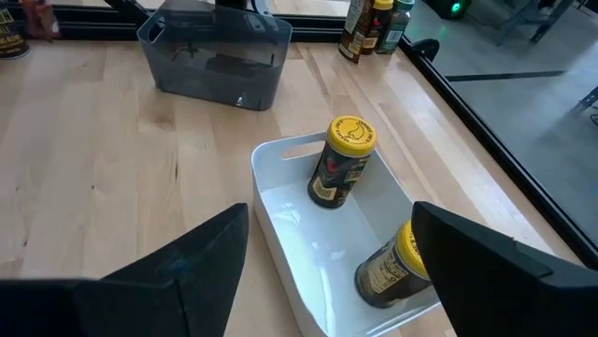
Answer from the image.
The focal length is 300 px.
| the white tray near (281, 211) forward separation from fingertips along the gripper's pointing direction (cm) | 21.9 |
| the white tray near (281, 211) lateral displacement relative to the gripper (cm) | 2.9 to the left |
